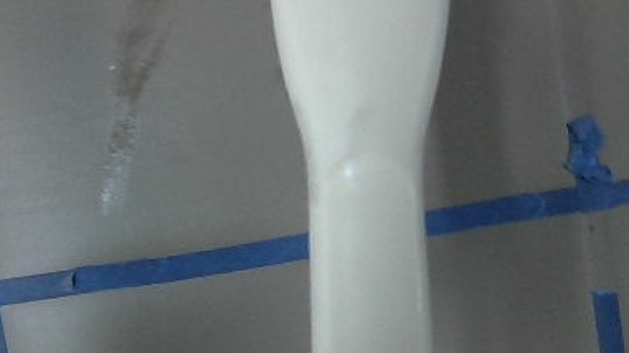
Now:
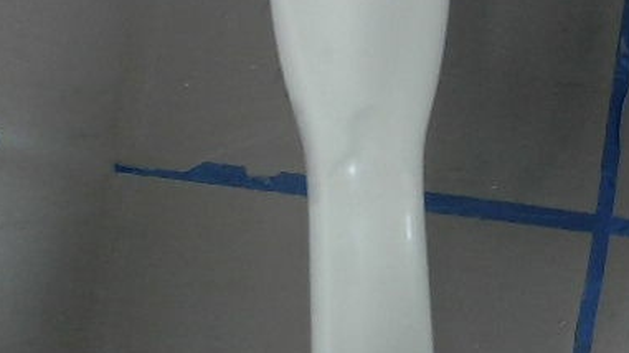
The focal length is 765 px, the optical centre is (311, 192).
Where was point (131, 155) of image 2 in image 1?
out of view
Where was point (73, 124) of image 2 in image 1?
out of view
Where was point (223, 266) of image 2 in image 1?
out of view
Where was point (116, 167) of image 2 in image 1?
out of view
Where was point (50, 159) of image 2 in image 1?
out of view
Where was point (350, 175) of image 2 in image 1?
moved
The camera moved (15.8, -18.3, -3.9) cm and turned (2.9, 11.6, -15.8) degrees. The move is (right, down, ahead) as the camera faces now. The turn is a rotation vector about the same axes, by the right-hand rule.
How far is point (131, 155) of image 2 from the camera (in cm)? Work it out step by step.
In image 1: out of view, so can't triangulate
Depth by eye ≈ 35.0 cm
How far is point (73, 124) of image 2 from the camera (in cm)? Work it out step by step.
In image 1: out of view, so can't triangulate
Depth by eye ≈ 34.4 cm
